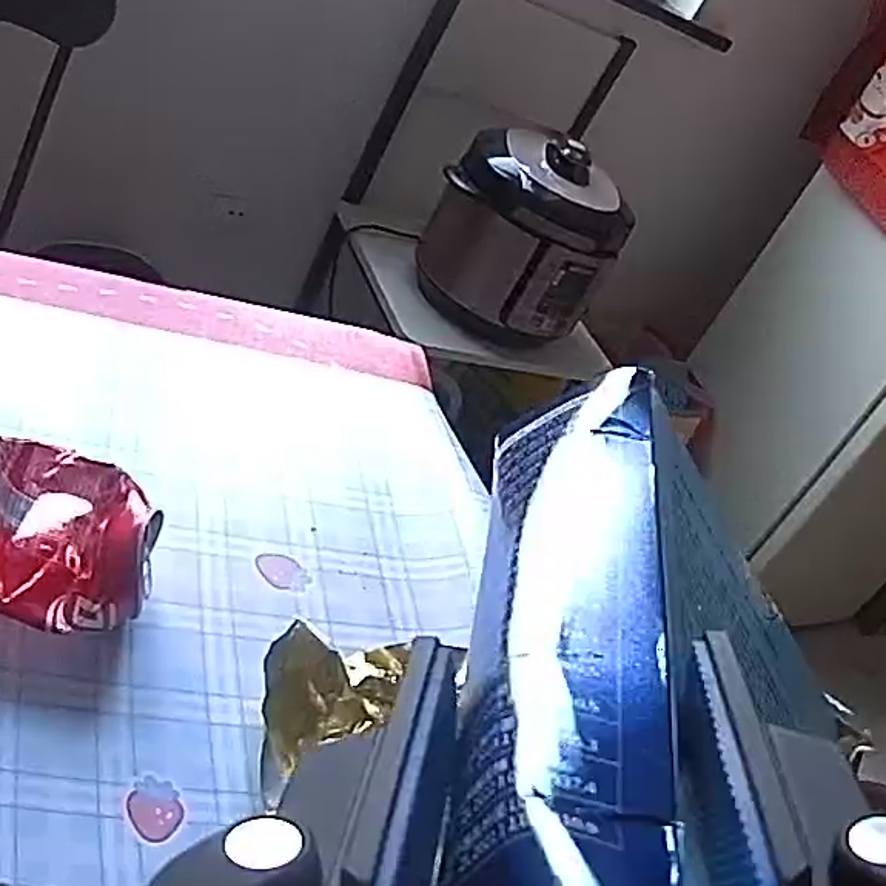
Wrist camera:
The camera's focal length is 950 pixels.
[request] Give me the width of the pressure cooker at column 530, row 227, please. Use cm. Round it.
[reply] 26 centimetres
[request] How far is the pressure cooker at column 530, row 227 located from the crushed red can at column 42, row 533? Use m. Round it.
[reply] 0.97 metres
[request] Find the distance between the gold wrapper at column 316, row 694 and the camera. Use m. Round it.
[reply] 0.39 metres
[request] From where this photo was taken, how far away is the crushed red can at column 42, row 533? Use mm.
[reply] 362 millimetres
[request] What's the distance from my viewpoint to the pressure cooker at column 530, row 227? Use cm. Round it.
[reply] 126 centimetres
